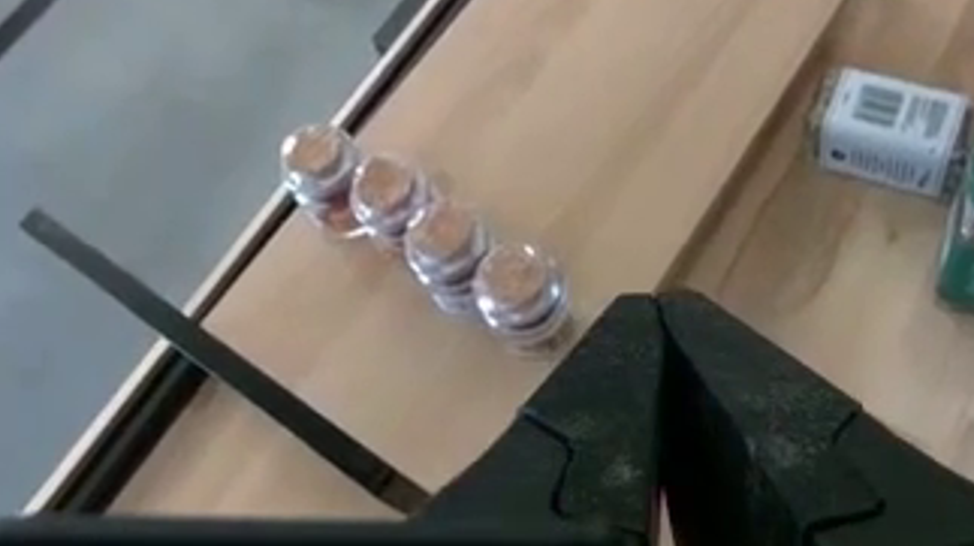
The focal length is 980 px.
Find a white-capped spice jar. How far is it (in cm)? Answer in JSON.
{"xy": [318, 149], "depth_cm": 48.4}
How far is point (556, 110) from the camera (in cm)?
54.3
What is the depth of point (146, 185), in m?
1.758
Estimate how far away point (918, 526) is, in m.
0.058
